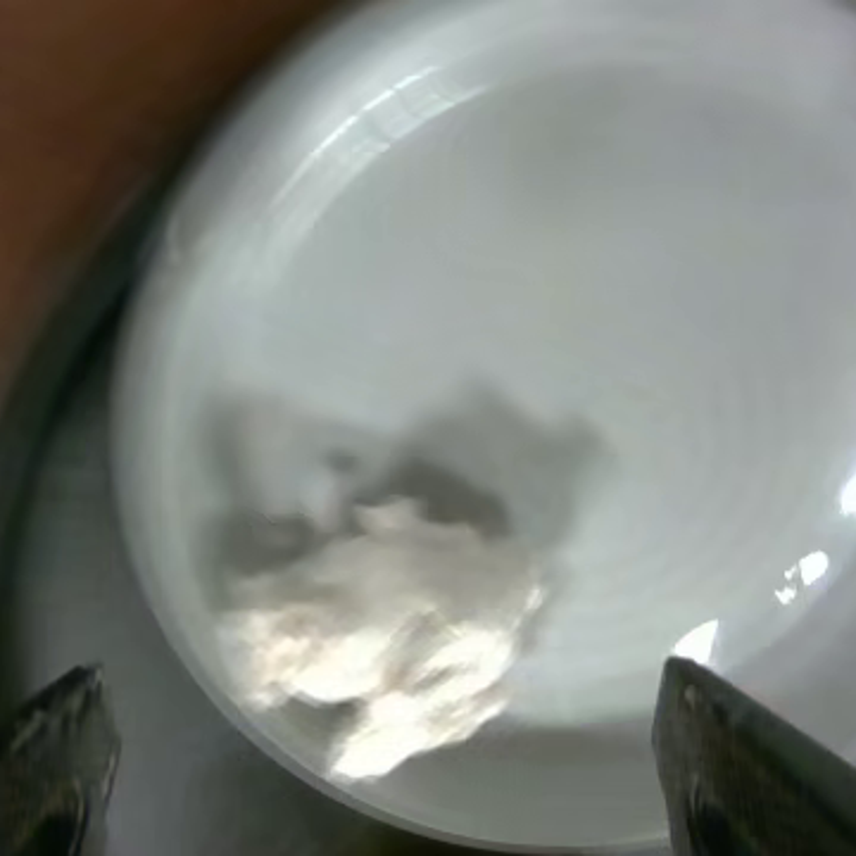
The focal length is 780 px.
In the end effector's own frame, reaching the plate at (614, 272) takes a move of 2 inches right, 1 inch up and 4 inches forward.
